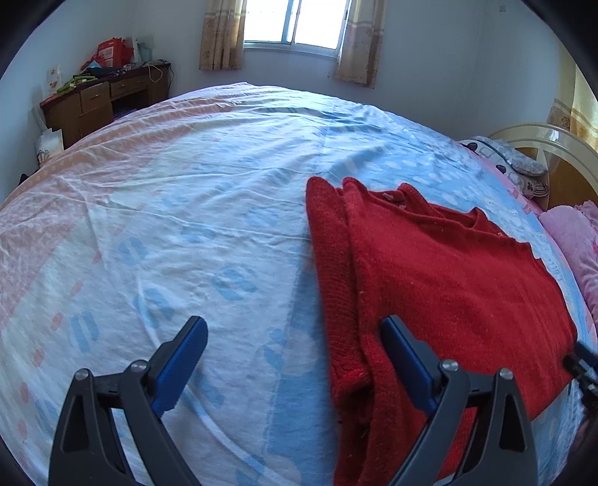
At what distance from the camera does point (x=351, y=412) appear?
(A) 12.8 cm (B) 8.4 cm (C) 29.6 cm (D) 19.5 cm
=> (B)
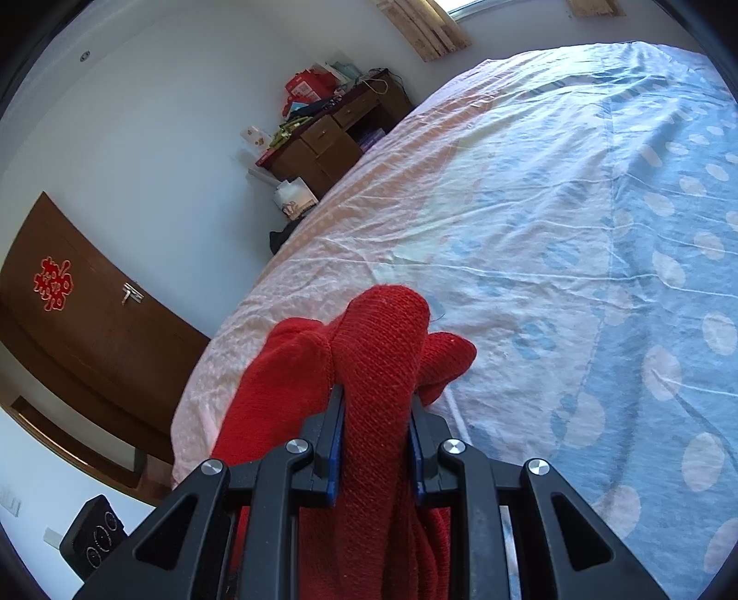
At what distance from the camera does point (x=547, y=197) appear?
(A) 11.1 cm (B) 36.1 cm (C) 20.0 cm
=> (C)
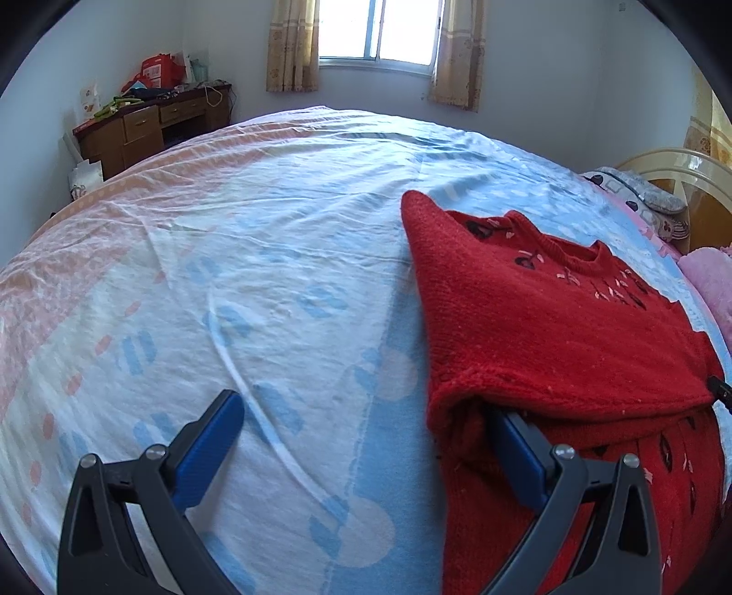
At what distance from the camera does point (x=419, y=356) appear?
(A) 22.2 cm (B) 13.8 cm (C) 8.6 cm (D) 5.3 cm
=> (B)
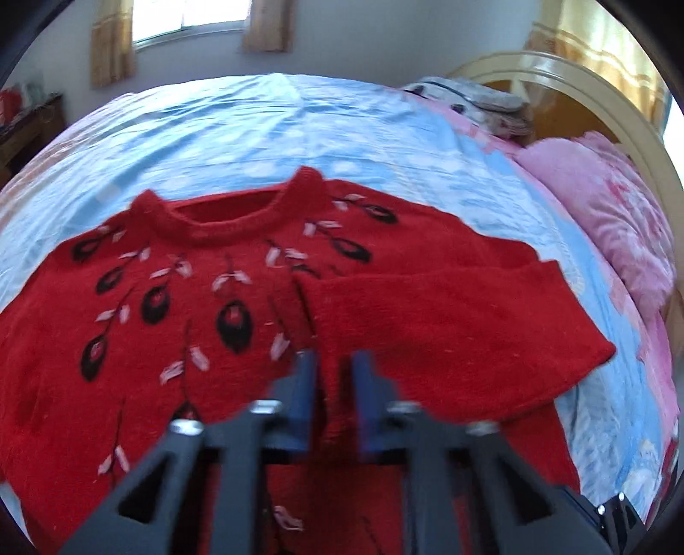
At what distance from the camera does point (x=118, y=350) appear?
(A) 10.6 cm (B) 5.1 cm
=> (A)
